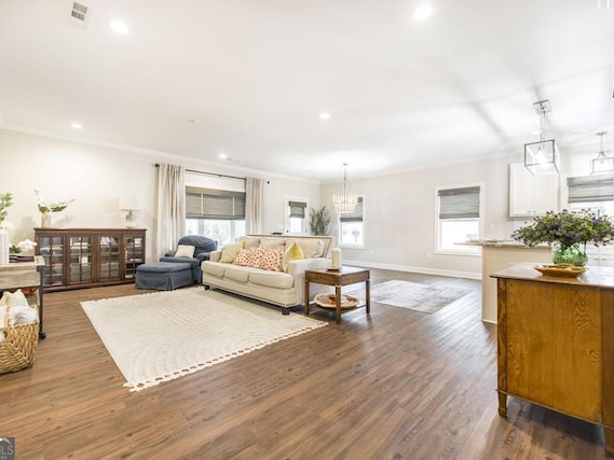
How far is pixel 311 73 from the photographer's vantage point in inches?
122

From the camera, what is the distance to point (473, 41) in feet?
8.58

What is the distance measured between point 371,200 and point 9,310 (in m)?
7.69

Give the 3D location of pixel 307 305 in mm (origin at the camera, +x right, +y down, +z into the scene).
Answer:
(-11, 946, 3794)

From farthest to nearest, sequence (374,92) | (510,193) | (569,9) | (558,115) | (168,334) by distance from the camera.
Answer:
(510,193), (558,115), (374,92), (168,334), (569,9)

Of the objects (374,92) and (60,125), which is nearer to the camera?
(374,92)

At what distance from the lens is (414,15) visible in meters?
2.28

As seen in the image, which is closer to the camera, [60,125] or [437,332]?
[437,332]

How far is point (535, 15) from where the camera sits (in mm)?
2327

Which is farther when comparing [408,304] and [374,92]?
[408,304]

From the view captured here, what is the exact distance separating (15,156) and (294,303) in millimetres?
5028

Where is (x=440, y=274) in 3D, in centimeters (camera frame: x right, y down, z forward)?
(307, 102, 719)

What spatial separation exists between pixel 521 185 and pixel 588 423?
526 centimetres

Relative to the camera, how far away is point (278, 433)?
5.25 ft

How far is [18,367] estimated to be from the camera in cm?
214

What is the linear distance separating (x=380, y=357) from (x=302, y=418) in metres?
1.10

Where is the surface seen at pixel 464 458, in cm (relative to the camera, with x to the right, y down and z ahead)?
(74, 109, 148)

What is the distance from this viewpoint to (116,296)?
4.42 meters

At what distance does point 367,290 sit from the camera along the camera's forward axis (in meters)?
3.91

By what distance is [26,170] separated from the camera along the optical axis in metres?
4.68

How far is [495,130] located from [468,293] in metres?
2.68

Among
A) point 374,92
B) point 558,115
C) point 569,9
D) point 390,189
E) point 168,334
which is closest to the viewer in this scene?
point 569,9

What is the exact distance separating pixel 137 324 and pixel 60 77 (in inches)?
109
